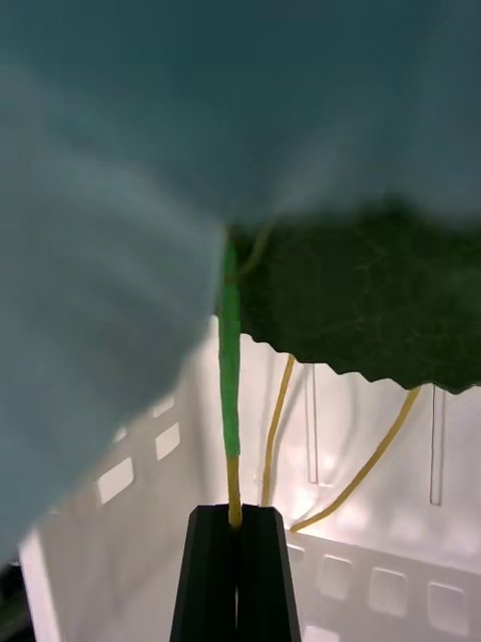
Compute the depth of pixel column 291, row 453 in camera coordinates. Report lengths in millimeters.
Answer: 216 mm
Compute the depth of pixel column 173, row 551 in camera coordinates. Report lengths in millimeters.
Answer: 225 mm
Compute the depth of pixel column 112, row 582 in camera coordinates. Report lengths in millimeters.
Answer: 187 mm
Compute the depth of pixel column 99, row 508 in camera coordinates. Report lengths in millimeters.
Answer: 179 mm
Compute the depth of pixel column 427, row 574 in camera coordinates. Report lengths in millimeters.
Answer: 190 mm
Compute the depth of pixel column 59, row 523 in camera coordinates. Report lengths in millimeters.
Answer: 162 mm
